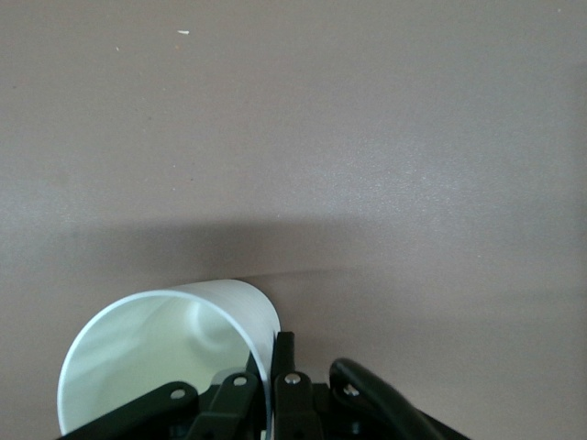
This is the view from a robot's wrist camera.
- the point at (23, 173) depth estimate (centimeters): 20
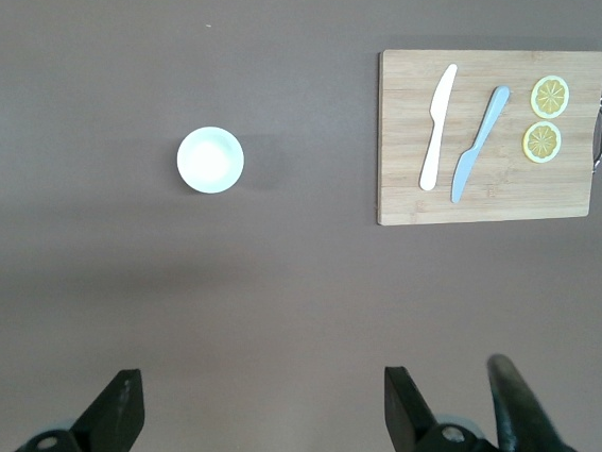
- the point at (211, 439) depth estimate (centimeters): 62
